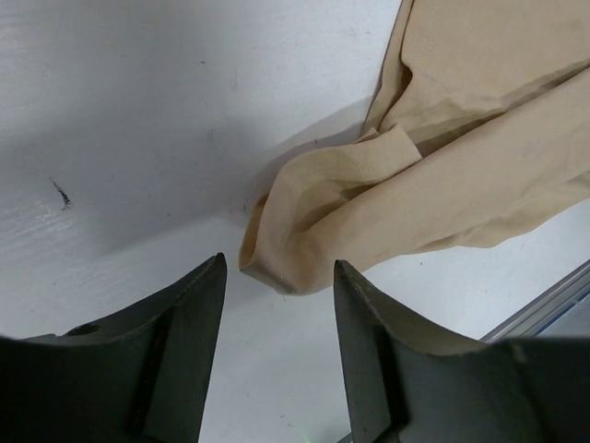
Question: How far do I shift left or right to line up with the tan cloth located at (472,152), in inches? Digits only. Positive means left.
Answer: -4.5

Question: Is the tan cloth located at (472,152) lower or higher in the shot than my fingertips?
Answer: higher

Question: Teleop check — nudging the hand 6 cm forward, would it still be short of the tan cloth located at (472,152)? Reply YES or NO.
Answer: YES

